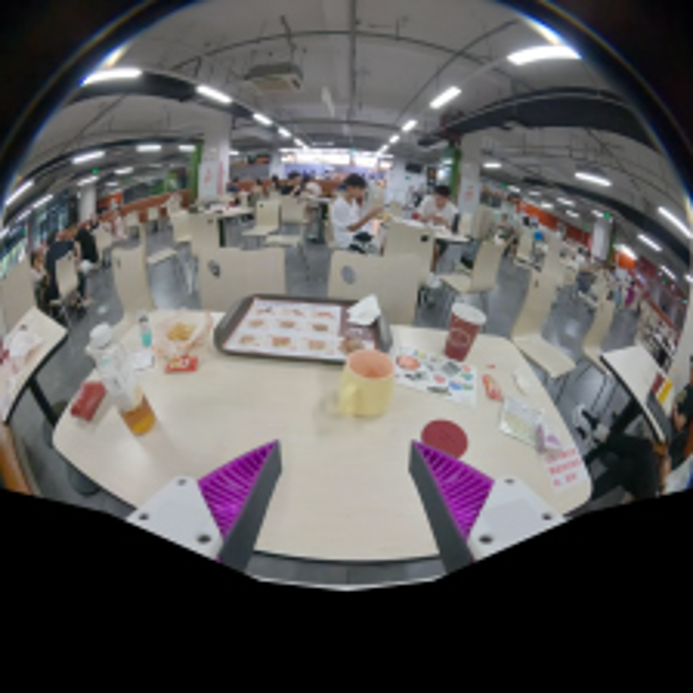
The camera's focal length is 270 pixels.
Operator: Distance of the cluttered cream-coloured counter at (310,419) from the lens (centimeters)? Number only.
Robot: 46.1
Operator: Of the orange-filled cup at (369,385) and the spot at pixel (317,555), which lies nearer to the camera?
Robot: spot at pixel (317,555)
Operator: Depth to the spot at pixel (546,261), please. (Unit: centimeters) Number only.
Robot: 281.3
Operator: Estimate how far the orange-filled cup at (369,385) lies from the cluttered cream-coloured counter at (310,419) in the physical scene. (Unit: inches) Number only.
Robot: 4.8
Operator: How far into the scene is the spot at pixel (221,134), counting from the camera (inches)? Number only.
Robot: 195.8
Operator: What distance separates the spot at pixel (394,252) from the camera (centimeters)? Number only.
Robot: 184.2
